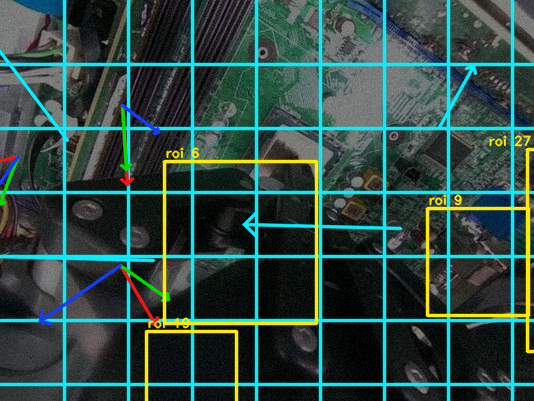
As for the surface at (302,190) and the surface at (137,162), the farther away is the surface at (137,162).
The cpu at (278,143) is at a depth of one hundred sixty-one millimetres.
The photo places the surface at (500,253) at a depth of one hundred eighty millimetres.
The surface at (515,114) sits one hundred forty-one millimetres from the camera.
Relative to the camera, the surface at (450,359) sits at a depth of ninety millimetres.
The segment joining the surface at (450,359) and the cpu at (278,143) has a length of one hundred ten millimetres.
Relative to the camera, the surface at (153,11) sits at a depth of one hundred twenty-seven millimetres.
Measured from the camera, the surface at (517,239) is one hundred sixty-one millimetres away.
